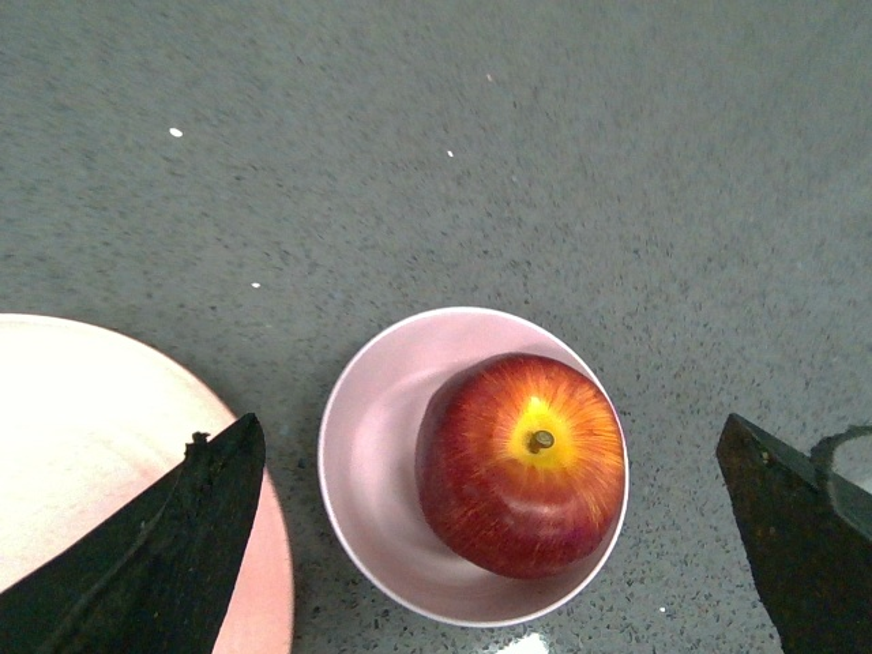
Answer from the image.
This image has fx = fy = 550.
Pick the one closer to the gripper's fingertips: the plate at (101, 412) or the apple?

The apple.

As seen in the picture, which way should the gripper move horizontally to make room between itself and the bowl at (383, 391)?

Right.

